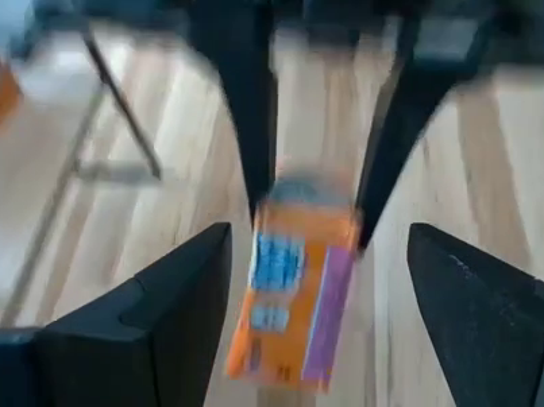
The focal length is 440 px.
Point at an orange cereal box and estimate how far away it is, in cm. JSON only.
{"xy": [305, 236], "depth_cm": 15.2}
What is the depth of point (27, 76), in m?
0.308
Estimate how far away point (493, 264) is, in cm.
8.1
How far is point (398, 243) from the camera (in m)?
0.383
